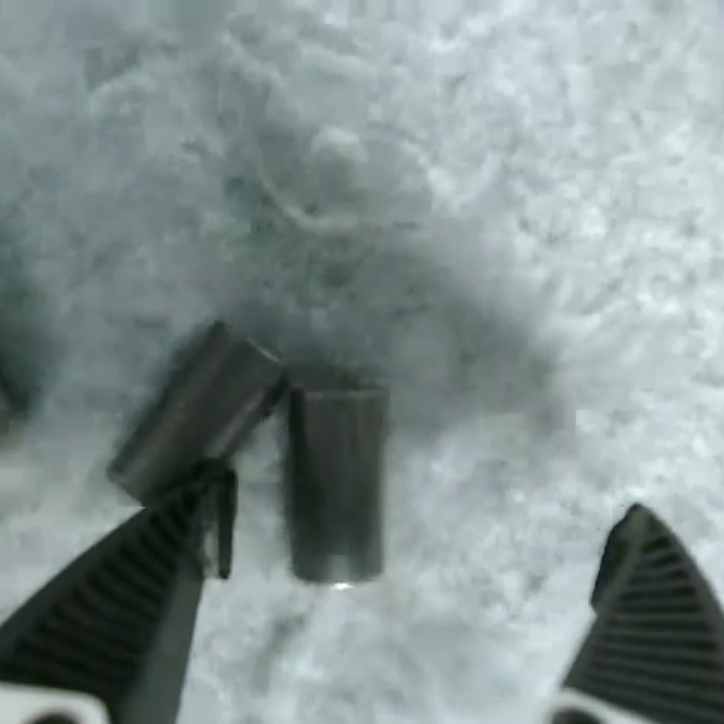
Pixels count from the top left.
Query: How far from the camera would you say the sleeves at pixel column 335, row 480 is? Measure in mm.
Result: 117
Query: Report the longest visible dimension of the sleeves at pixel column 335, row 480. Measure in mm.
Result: 35
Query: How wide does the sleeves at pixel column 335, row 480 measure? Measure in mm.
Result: 18
